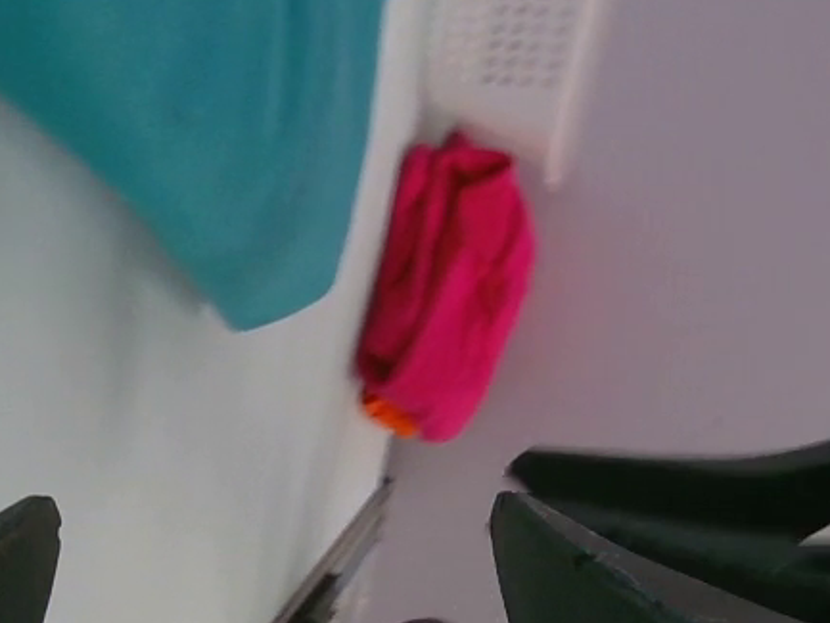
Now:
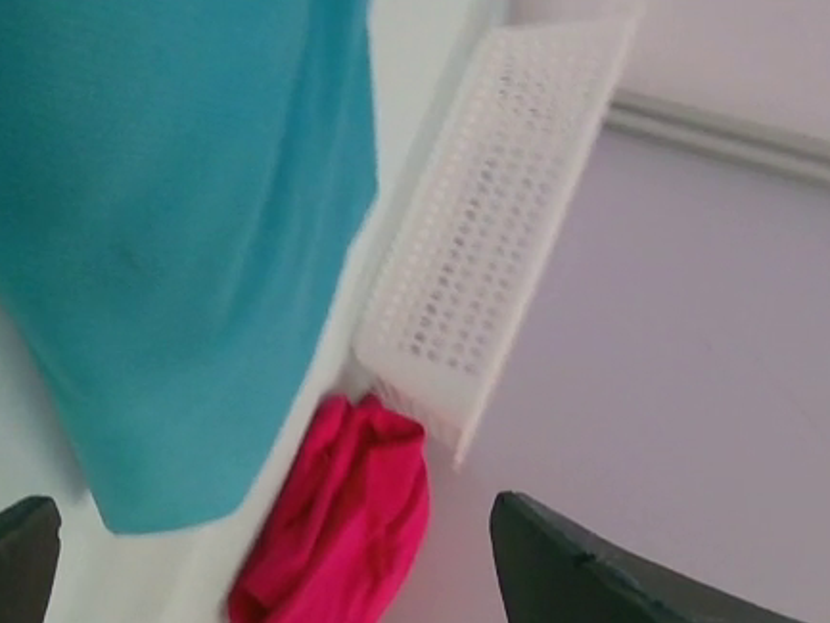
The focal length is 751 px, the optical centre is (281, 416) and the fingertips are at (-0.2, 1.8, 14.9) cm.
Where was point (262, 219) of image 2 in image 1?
[287, 37]
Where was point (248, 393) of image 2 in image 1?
[314, 192]
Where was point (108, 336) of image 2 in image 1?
[185, 187]
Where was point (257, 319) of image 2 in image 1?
[305, 127]
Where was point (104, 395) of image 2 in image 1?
[196, 230]
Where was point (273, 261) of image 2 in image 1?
[306, 72]
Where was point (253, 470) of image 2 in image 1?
[336, 255]
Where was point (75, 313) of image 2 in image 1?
[156, 175]
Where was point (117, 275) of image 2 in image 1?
[178, 134]
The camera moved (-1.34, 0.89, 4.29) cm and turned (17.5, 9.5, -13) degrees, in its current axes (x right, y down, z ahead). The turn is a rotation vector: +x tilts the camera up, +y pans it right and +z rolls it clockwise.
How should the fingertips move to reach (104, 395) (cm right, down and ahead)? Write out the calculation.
Match in image 1: (196, 230)
Lens distortion: small
Without the rotation = (196, 230) rotated by (-17.5, -9.5, 13) degrees = (90, 431)
Disparity in y = 431 - 395 = 36 px
Pixels from centre = 431 - 416 = 15 px
Depth = (focal length · move down - pixels from centre · move ahead) / disparity = (751 · 0.89 - 15 · 4.29) / 36 = (668.39 - 64.35) / 36 = 604.04 / 36 = 16.8 cm
Right of the camera = (x - centre x) · depth / focal length = (104 - 281) · 16.8 / 751 = -4.0 cm
Down from the camera = (y - centre y) · depth / focal length = (395 - 416) · 16.8 / 751 = -0.5 cm
Offset = (right, down, depth) - fingertips = (-4.0, -0.5, 16.8) - (-0.2, 1.8, 14.9) = (-3.8, -2.3, 1.9) cm
If I closed now, would that point be between the fingertips? no
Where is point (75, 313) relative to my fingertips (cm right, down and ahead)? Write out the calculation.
Match in image 1: (156, 175)
Lens distortion: small
Without the rotation = (156, 175) rotated by (-17.5, -9.5, 13) degrees = (66, 371)
Disparity in y = 371 - 313 = 58 px
Pixels from centre = 371 - 416 = -45 px
Depth = (focal length · move down - pixels from centre · move ahead) / disparity = (751 · 0.89 - (-45) · 4.29) / 58 = (668.39 - (-193.05)) / 58 = 861.44 / 58 = 14.9 cm
Right of the camera = (x - centre x) · depth / focal length = (75 - 281) · 14.9 / 751 = -4.1 cm
Down from the camera = (y - centre y) · depth / focal length = (313 - 416) · 14.9 / 751 = -2.0 cm
Offset = (right, down, depth) - fingertips = (-4.1, -2.0, 14.9) - (-0.2, 1.8, 14.9) = (-3.9, -3.8, 0.0) cm
If I closed now, would that point be between the fingertips? no
